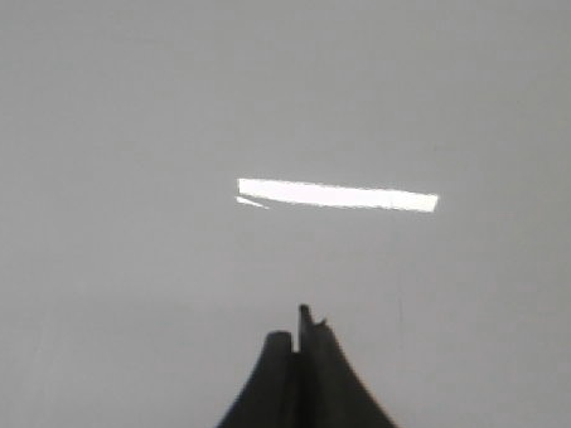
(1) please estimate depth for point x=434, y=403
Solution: Depth: 35.4cm.
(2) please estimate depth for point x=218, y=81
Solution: Depth: 36.7cm.
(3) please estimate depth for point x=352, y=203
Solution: Depth: 36.1cm.
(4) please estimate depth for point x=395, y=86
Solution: Depth: 36.6cm.
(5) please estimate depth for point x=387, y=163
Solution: Depth: 36.3cm.
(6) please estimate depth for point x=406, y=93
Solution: Depth: 36.6cm.
